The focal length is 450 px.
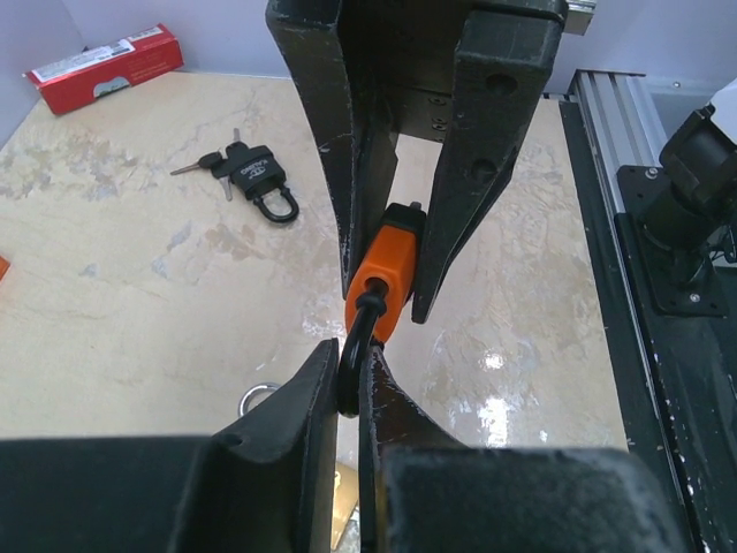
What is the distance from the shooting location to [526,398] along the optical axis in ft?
1.304

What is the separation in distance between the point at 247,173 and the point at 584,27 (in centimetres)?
43.8

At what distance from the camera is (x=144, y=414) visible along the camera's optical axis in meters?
0.382

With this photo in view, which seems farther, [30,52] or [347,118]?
[30,52]

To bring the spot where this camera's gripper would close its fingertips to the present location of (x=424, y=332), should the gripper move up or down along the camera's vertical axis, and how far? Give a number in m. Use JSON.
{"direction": "down", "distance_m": 0.025}

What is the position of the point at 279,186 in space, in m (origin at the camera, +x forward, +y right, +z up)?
(0.513, -0.111, 0.108)

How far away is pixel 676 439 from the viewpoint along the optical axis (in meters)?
0.379

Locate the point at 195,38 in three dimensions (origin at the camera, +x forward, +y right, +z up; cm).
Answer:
(64.9, -26.4, 35.3)

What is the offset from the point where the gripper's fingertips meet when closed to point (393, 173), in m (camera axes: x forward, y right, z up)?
(0.052, 0.016, 0.072)

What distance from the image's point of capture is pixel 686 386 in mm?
401

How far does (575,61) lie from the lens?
0.638 metres

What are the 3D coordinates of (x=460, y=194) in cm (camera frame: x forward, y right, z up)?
(14.8, 2.8, 2.8)

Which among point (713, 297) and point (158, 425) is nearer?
point (158, 425)

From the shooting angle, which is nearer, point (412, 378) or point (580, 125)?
point (412, 378)

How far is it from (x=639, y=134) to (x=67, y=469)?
0.687 metres

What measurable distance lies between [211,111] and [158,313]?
0.990ft

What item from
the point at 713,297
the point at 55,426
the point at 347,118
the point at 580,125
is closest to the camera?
the point at 347,118

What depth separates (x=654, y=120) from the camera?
1.945 ft

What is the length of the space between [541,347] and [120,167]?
0.516 meters

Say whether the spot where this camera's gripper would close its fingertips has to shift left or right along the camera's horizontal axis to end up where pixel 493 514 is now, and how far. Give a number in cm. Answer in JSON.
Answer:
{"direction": "right", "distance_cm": 1.6}

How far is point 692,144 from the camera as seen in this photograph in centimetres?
38.9

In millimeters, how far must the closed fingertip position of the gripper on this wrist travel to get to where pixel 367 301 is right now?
18

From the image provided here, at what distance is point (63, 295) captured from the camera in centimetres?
44.1

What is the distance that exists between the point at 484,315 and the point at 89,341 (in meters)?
0.376

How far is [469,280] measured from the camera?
461 millimetres

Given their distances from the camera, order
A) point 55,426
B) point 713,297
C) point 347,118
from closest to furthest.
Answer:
point 347,118 < point 55,426 < point 713,297

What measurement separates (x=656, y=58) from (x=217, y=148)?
614mm
